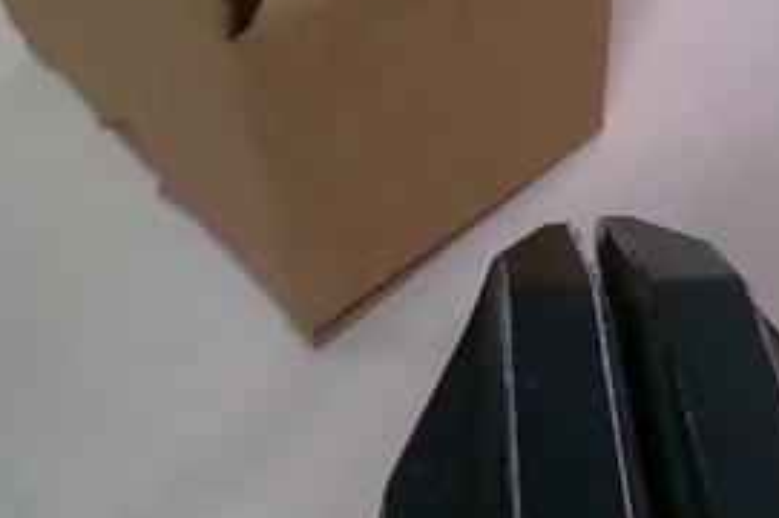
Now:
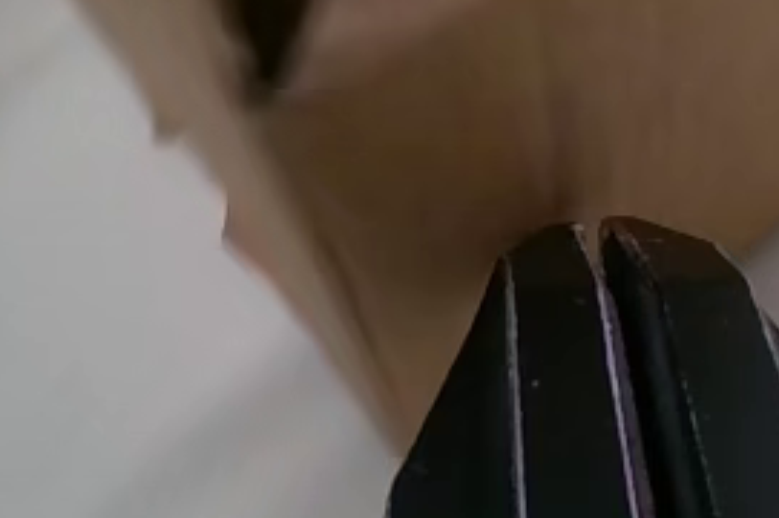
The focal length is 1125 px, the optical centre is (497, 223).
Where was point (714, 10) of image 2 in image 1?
[442, 53]
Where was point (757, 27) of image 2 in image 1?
[473, 62]
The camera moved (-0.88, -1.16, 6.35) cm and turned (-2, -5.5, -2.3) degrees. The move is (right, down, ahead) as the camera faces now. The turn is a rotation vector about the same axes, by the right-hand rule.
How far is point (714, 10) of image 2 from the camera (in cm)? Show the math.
In image 1: (442, 53)
Lens distortion: small
Corrected for the turn = (442, 53) rotated by (2, 5.5, 2.3) degrees = (558, 13)
Disparity in x = 558 - 714 = -156 px
Pixels from centre = 558 - 497 = 61 px
Depth = (focal length × move right - pixels from centre × move ahead) / disparity = (1125 × (-0.88) - 61 × 6.35) / (-156) = (-990 - 387.35) / (-156) = -1377.35 / (-156) = 8.8 cm
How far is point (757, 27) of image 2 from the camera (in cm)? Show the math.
In image 1: (473, 62)
Lens distortion: small
Corrected for the turn = (473, 62) rotated by (2, 5.5, 2.3) degrees = (589, 23)
Disparity in x = 589 - 757 = -168 px
Pixels from centre = 589 - 497 = 92 px
Depth = (focal length × move right - pixels from centre × move ahead) / disparity = (1125 × (-0.88) - 92 × 6.35) / (-168) = (-990 - 584.2) / (-168) = -1574.2 / (-168) = 9.4 cm
